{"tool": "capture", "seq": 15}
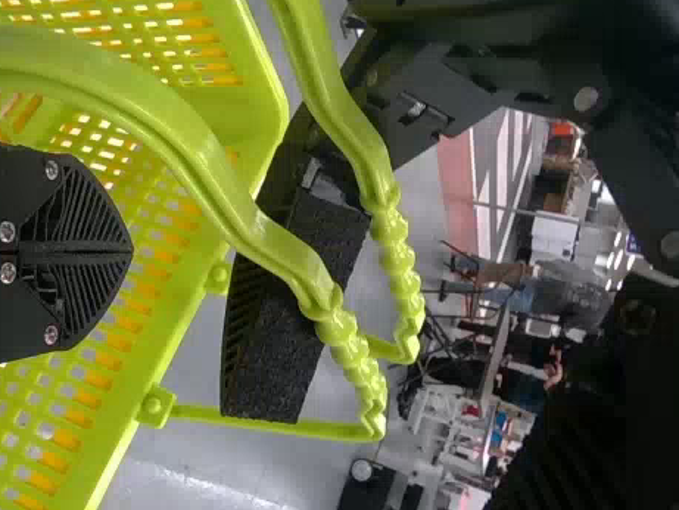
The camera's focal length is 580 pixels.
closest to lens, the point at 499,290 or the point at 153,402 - The point at 153,402.
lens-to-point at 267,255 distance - 17.6 cm.
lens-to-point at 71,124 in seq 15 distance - 41.4 cm.
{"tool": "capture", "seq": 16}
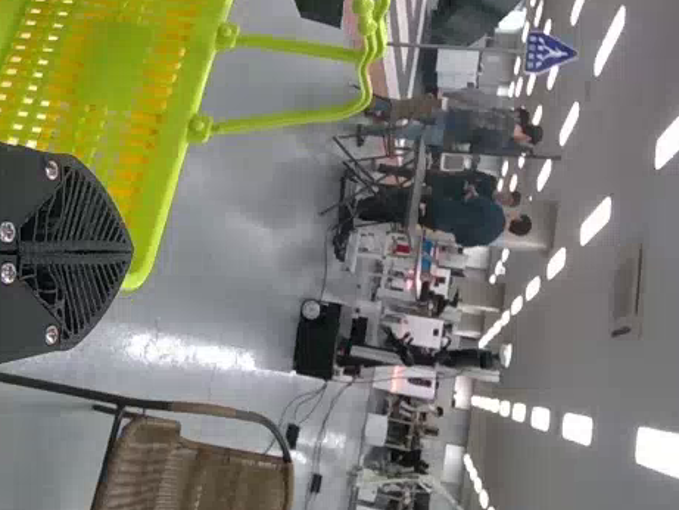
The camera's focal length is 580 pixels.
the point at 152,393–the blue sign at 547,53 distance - 513.1 cm.
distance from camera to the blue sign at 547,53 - 579.4 cm.
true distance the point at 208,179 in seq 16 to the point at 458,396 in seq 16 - 786.7 cm.
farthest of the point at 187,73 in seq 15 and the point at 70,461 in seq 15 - The point at 187,73 in seq 15.
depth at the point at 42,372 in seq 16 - 163.9 cm.
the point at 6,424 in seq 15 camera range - 32.0 cm.
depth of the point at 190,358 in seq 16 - 266.6 cm.
